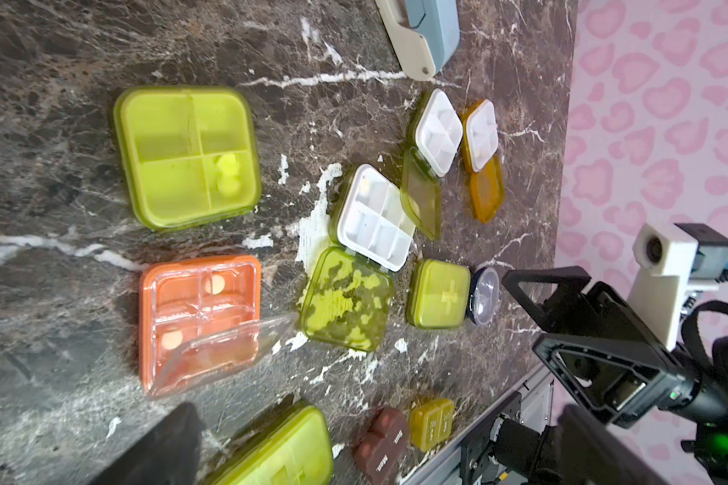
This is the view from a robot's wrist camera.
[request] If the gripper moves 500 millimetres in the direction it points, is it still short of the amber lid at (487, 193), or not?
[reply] no
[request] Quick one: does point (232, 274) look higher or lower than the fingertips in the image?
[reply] higher
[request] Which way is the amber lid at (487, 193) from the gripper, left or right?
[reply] right
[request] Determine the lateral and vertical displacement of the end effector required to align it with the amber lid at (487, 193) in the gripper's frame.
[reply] right by 146 millimetres and down by 110 millimetres
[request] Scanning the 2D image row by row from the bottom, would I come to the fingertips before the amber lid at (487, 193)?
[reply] yes
